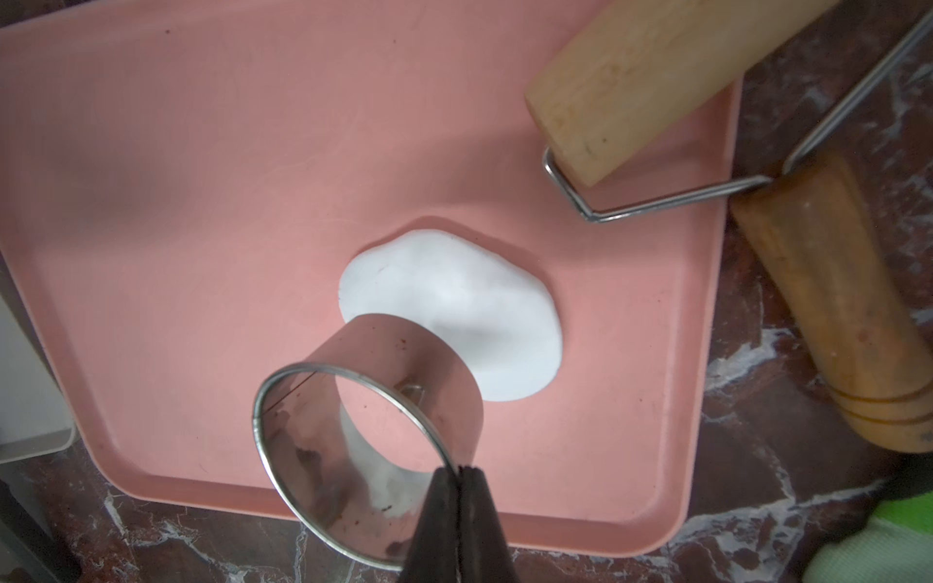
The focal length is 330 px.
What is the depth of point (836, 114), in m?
0.10
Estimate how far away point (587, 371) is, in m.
0.16
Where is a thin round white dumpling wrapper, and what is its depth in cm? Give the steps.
Position in the image: (429, 278)
Opposite edges: (360, 253), (559, 366)
Span in the image = sqrt((559 - 360)**2 + (366 - 253)**2) = 229 px
Real span ~ 10.8 cm
Distance = focal length * real span / span in the image = 330 * 10.8 / 229 = 15.6 cm
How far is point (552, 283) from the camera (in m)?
0.15
